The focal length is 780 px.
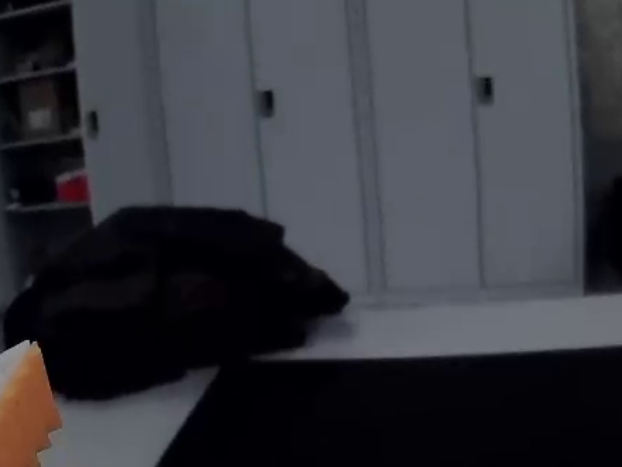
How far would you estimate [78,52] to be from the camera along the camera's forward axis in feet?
10.456

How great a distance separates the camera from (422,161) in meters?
3.393

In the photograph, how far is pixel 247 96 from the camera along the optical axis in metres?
3.490

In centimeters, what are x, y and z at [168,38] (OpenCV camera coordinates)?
(-67.9, -91.4, 350.9)

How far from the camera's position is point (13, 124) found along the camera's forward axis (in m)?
3.982

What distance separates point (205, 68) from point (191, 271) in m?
2.702

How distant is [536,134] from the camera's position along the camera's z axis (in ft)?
10.799

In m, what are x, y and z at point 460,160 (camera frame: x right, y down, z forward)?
(0.654, -0.323, 3.366)

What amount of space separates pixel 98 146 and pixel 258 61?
2.692ft

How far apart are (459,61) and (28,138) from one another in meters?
2.276

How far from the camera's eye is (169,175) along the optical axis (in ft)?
12.065

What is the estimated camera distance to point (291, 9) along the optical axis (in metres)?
3.379

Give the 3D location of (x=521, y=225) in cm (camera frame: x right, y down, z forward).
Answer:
(93.2, -3.8, 336.9)

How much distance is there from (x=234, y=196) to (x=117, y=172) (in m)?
0.560

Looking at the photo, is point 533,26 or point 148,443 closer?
point 148,443

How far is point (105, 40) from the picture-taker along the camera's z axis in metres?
3.311

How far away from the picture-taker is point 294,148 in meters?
3.485

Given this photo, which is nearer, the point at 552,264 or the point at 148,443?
the point at 148,443

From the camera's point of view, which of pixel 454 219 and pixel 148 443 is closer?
pixel 148 443

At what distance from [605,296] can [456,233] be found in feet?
7.695

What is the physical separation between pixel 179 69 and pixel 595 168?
6.873 feet
